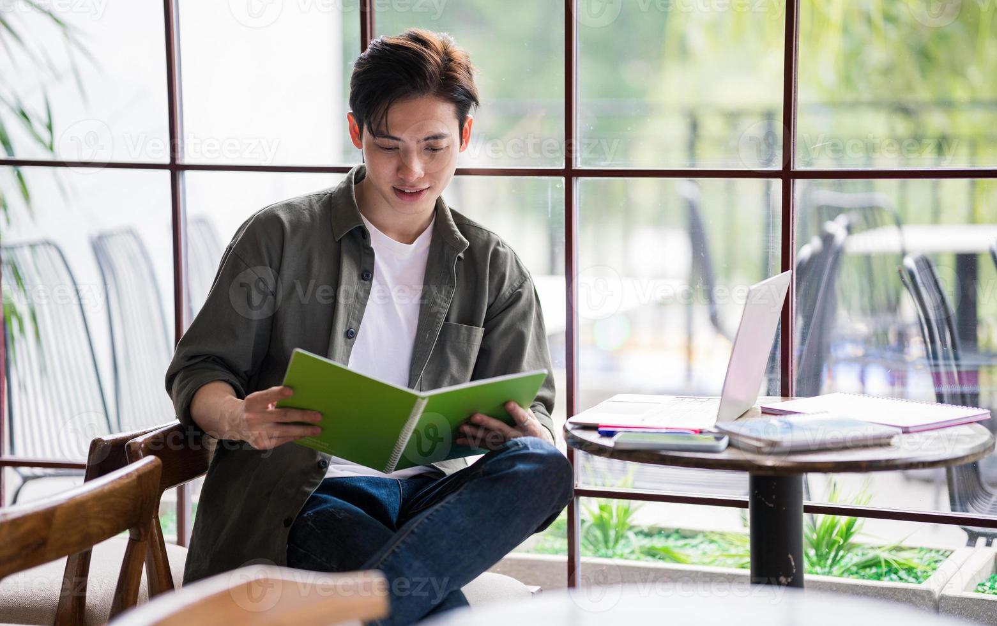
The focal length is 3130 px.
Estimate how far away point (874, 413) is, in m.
4.635
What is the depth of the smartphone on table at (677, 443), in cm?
446.2
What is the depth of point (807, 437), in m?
4.469
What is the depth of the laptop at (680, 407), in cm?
460.0
